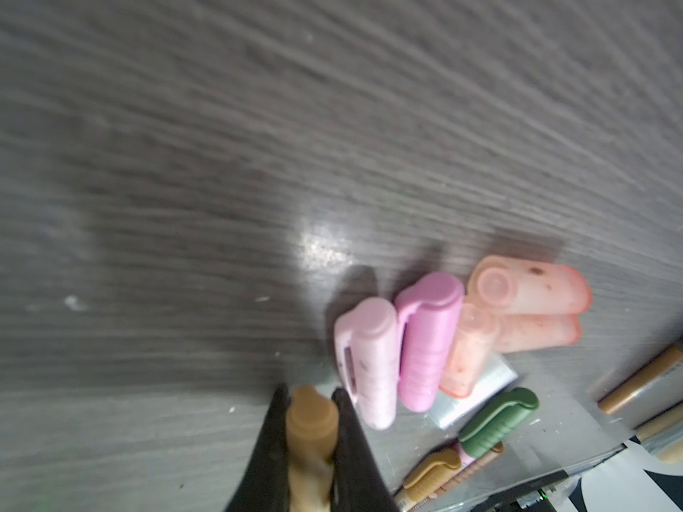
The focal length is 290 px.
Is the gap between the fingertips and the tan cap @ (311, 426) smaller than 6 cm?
Yep.
